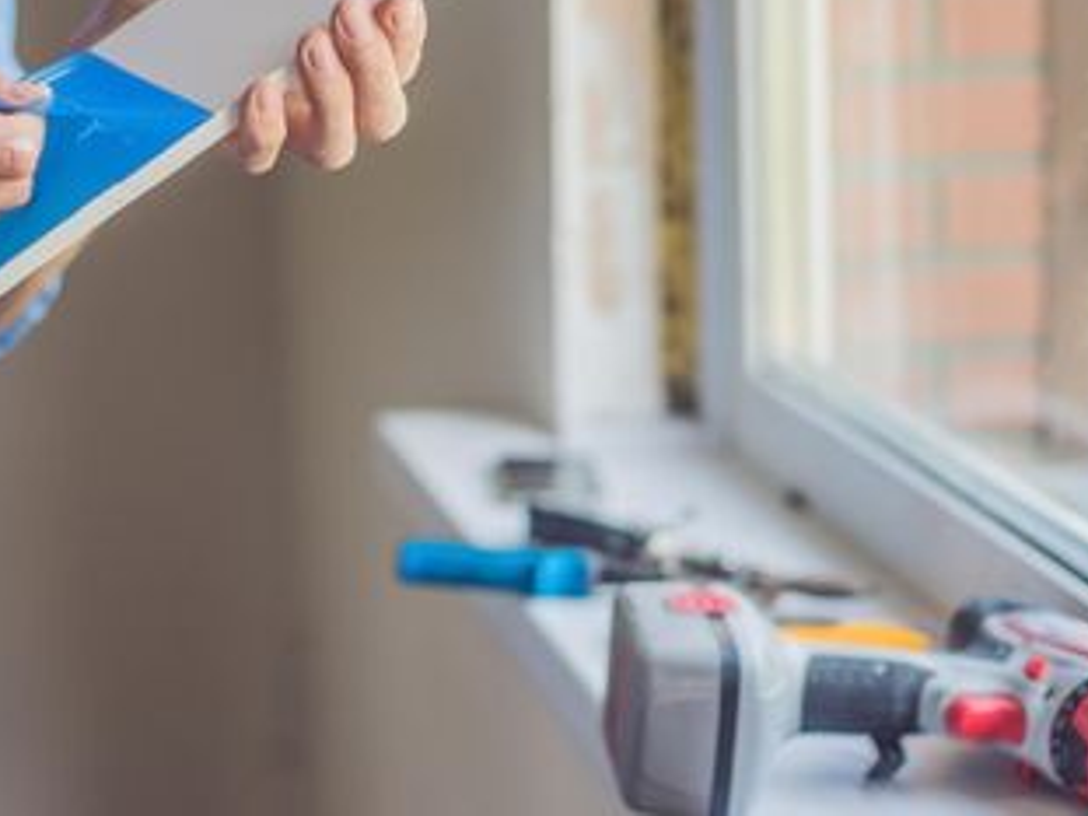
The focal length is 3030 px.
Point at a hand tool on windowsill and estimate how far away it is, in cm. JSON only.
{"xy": [568, 572], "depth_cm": 122.8}
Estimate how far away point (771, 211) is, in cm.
151.2
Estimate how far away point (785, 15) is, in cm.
150.8
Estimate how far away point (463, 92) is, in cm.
162.2
